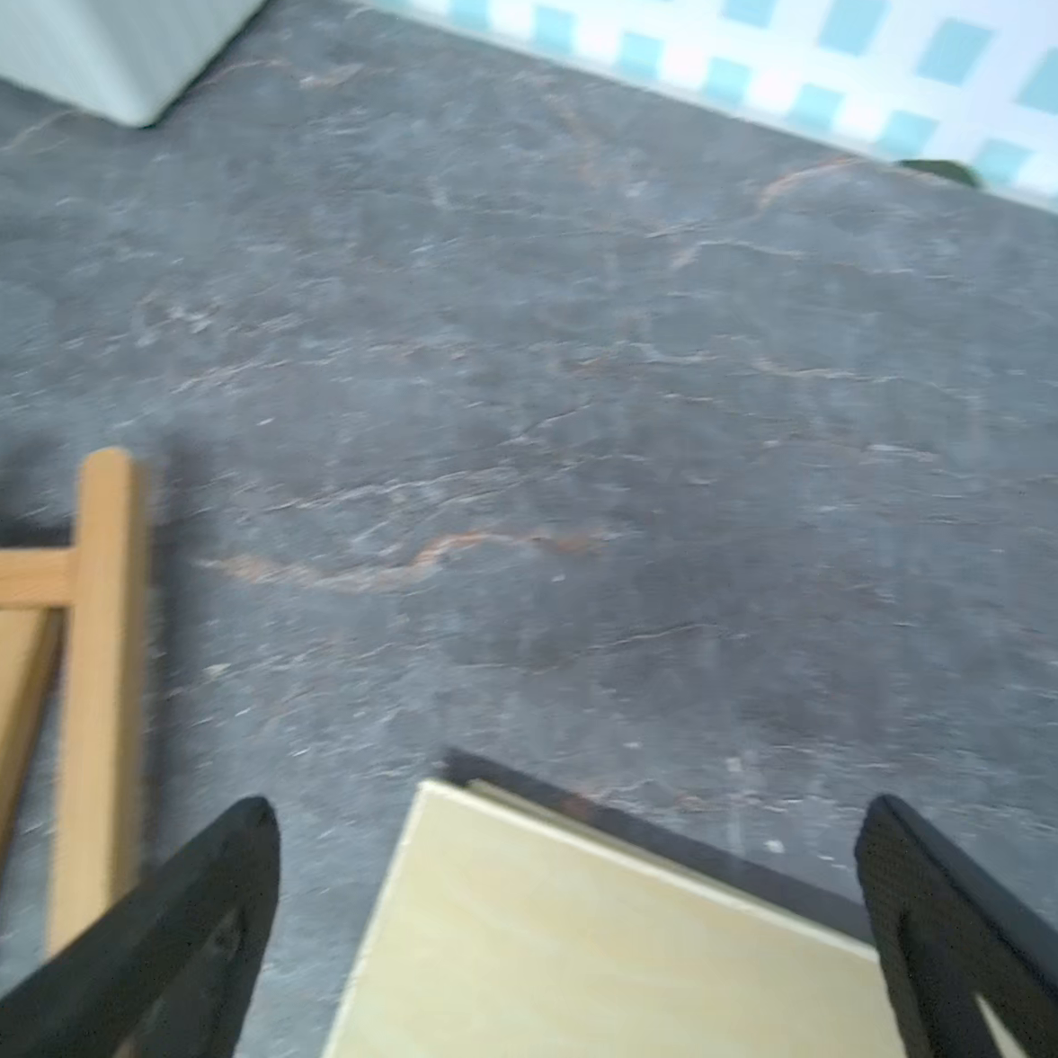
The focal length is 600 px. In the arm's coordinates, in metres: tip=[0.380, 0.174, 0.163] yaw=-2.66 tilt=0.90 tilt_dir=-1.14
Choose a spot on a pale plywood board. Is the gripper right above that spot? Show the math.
Pale plywood board: pixel (542, 943)
Where the gripper would land: (550, 822)
Gap right in the image ~ -0.002 m
Gap up in the image ~ -0.037 m
Image right, in the arm's axes = (cos(yaw), sin(yaw)) = (cos(-2.66), sin(-2.66)) = (-0.886, -0.463)
Image up, in the arm's axes = (-sin(yaw), cos(yaw)) = (0.463, -0.886)
Move = gap right * image right + gap up * image up = -0.002 * (-0.886, -0.463) + (-0.037) * (0.463, -0.886) = (-0.015, 0.034) m
New position = tip + move = (0.380, 0.174) + (-0.015, 0.034) = (0.365, 0.208) m
Length of the move = sqrt((-0.015)**2 + 0.034**2) = 0.037 m
Lined up (within 0.02 m)? 0.037 >= 0.02, so no
